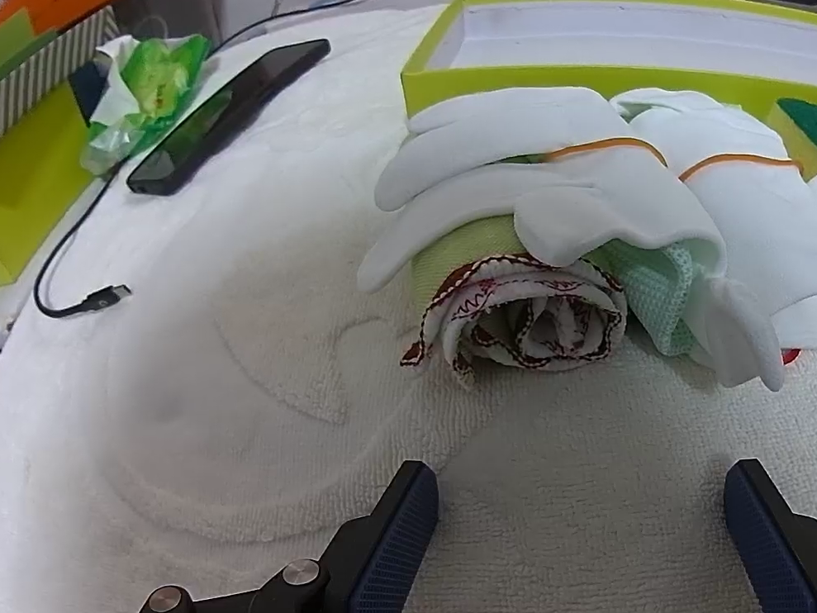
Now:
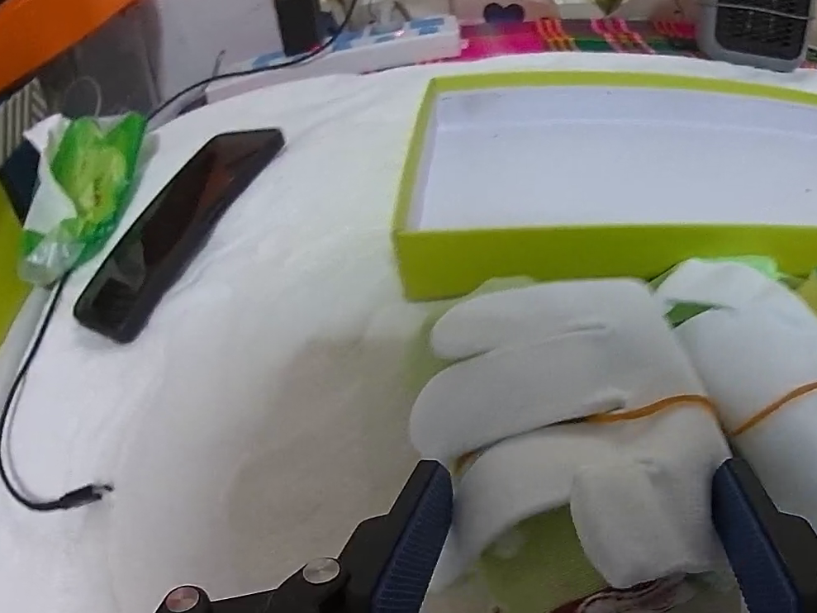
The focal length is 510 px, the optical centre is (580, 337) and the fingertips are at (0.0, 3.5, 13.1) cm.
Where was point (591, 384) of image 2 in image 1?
[540, 132]
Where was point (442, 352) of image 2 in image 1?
[416, 127]
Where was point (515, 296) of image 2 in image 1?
[487, 95]
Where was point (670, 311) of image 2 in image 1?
[625, 111]
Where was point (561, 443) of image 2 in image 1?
[510, 173]
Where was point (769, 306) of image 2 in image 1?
[718, 114]
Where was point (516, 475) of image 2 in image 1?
[464, 193]
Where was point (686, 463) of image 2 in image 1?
[626, 185]
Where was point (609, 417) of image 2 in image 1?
[556, 154]
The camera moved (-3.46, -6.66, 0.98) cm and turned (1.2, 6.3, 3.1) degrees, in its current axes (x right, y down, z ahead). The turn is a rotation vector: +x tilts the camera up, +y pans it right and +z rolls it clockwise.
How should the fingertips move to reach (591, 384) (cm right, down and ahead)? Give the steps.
In image 1: (540, 132)
Lens distortion: small
Corrected for the turn = (540, 132) rotated by (-1.2, -6.3, -3.1) degrees = (473, 145)
Shift in y = 145 - 384 = -239 px
Pixels from centre = 145 - 337 = -192 px
Depth = (focal length * move down - pixels from centre * move ahead) / shift = (510 * (-6.66) - (-192) * 0.98) / (-239) = (-3396.6 - (-188.16)) / (-239) = -3208.44 / (-239) = 13.4 cm
Right of the camera = (x - centre x) * depth / focal length = (591 - 580) * 13.4 / 510 = 0.3 cm
Down from the camera = (y - centre y) * depth / focal length = (384 - 337) * 13.4 / 510 = 1.2 cm
From the fingertips = (right, down, depth) - fingertips = (0.3, 1.2, 13.4) - (0.0, 3.5, 13.1) = (0.3, -2.3, 0.3) cm
Between the fingers? no
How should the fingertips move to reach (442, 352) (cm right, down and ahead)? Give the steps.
In image 1: (416, 127)
Lens distortion: too large to triangulate
Depth ~ 13.4 cm
Right of the camera = (x - centre x) * depth / focal length = (442 - 580) * 13.4 / 510 = -3.6 cm
Down from the camera = (y - centre y) * depth / focal length = (352 - 337) * 13.4 / 510 = 0.4 cm
From the fingertips = (right, down, depth) - fingertips = (-3.6, 0.4, 13.4) - (0.0, 3.5, 13.1) = (-3.6, -3.1, 0.3) cm
Between the fingers? no
